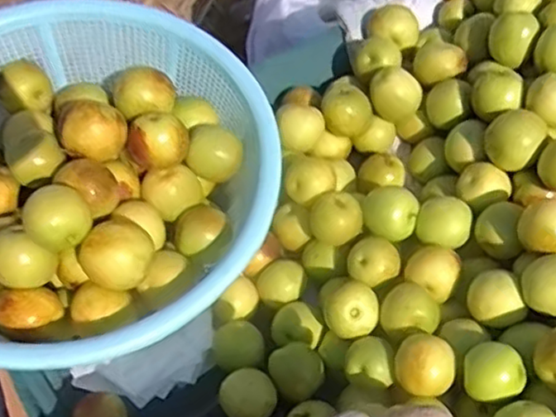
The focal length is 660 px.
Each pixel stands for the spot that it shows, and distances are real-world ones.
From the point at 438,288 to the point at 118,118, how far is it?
0.763 feet

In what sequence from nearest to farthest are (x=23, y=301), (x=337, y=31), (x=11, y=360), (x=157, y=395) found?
(x=11, y=360) < (x=23, y=301) < (x=157, y=395) < (x=337, y=31)

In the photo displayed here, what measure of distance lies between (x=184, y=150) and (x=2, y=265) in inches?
5.26

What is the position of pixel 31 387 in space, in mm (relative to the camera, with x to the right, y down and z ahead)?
(-161, 118, 427)

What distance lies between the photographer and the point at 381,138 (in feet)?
1.728

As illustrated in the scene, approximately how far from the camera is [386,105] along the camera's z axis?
0.509 metres

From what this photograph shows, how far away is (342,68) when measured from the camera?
56.7 centimetres

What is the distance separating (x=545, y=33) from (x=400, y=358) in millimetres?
259

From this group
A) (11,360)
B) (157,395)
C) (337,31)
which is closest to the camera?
(11,360)

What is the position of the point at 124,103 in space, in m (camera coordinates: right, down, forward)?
(-0.103, -0.070, 0.457)

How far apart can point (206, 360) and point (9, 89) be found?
23.8cm

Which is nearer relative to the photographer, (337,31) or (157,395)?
(157,395)

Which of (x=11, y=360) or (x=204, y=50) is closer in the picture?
(x=11, y=360)

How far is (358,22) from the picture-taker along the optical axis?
22.51 inches

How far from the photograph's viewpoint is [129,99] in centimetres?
45.6

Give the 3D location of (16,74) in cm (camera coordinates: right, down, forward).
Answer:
(-18.7, -9.4, 48.8)

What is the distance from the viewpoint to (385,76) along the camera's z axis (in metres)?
0.501

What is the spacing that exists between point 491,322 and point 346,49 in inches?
10.59

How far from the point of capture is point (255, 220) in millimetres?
400

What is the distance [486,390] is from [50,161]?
0.308 meters

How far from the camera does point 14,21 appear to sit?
483 mm

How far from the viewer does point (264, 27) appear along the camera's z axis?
0.787 metres

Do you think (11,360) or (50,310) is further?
(50,310)
